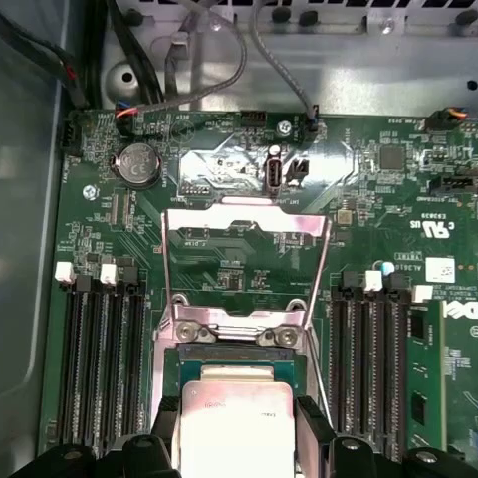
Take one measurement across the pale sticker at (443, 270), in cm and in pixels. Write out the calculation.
Actual size ≈ 1.4 cm
Endpoints: (425, 270), (454, 270)
Apparent size = 454 - 425 = 29 px
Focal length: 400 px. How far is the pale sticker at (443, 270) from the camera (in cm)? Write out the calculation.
Depth = focal length * actual size / apparent size = 400 * 1.4 / 29 = 19.3 cm
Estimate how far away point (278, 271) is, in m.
0.187
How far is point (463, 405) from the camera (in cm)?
17.7
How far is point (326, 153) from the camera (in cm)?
19.3
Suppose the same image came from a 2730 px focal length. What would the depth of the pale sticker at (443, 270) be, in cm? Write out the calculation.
Depth = focal length * actual size / apparent size = 2730 * 1.4 / 29 = 131.8 cm
